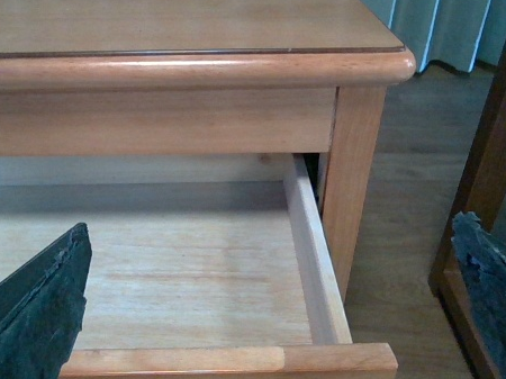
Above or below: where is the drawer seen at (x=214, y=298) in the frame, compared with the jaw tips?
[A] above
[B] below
[B]
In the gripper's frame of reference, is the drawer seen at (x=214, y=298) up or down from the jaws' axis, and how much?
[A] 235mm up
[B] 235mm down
[B]
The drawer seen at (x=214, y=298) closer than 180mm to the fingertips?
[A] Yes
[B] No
[B]
